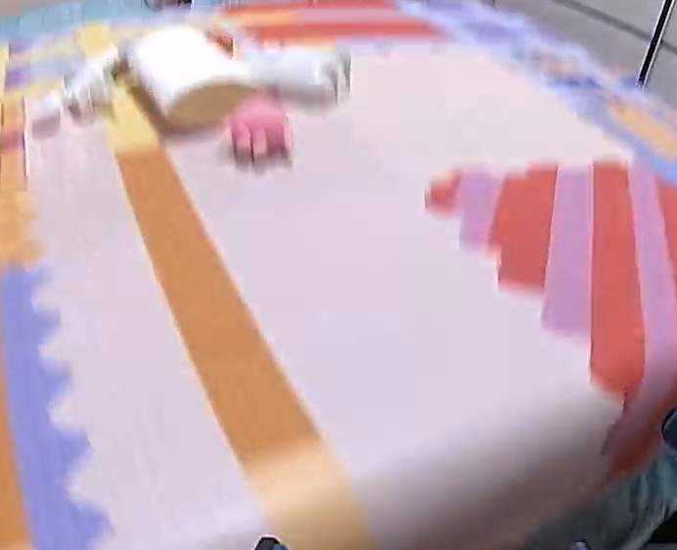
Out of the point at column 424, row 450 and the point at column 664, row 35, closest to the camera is the point at column 424, row 450.
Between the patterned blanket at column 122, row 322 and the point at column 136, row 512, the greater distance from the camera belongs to the patterned blanket at column 122, row 322.
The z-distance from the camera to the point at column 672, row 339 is 0.220 m.
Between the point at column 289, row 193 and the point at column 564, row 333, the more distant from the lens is the point at column 289, row 193.
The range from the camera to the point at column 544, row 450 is 0.184 m.
